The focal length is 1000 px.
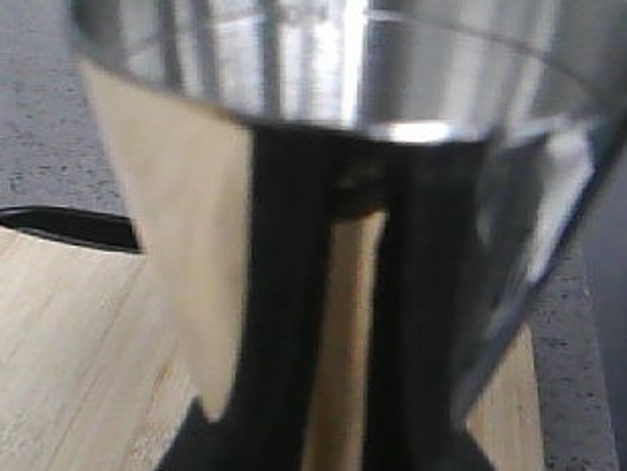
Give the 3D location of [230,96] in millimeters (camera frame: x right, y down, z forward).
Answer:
(-9, -15, 107)

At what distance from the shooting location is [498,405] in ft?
0.882

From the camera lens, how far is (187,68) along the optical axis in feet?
0.332

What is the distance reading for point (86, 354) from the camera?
0.267m

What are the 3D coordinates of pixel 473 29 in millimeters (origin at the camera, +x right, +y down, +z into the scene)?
(18, -23, 109)

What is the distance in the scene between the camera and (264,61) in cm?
10.9

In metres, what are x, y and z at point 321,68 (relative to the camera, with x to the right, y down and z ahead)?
(0.001, -0.019, 0.112)

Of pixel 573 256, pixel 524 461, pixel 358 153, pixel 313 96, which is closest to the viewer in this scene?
pixel 358 153

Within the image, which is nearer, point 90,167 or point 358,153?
point 358,153

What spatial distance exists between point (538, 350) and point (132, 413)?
0.141 metres

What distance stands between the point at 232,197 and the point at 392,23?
0.172 feet

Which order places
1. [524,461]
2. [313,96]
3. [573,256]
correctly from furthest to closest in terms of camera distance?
[573,256] > [524,461] > [313,96]

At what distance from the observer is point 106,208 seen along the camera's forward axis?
1.211 feet

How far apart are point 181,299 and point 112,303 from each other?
215 mm

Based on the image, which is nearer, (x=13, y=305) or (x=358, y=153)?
(x=358, y=153)

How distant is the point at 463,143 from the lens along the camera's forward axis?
0.061 m

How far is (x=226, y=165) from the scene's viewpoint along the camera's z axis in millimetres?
65

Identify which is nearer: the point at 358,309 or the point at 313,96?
the point at 358,309

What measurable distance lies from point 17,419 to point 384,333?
192mm

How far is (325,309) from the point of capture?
70mm

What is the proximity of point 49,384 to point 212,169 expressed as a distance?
8.01 inches

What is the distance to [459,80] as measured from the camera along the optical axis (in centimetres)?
11.1
